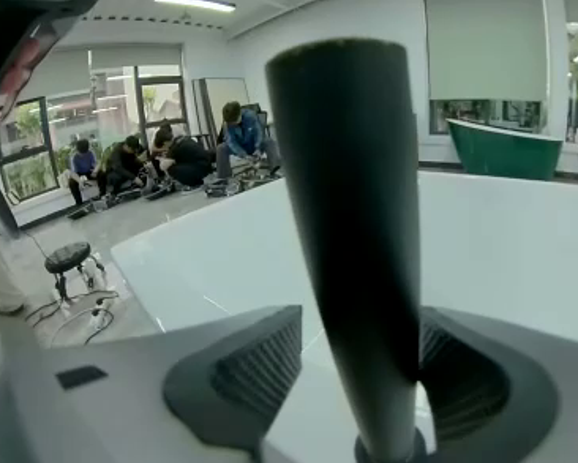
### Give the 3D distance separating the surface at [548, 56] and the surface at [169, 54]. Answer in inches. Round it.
227 inches.

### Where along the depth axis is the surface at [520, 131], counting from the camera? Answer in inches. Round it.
70 inches.

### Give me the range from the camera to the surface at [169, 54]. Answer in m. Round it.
3.62 meters.

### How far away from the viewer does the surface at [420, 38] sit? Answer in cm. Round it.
202 centimeters.

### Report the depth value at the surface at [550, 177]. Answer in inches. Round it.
53 inches.

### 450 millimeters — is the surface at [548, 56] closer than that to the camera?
No.

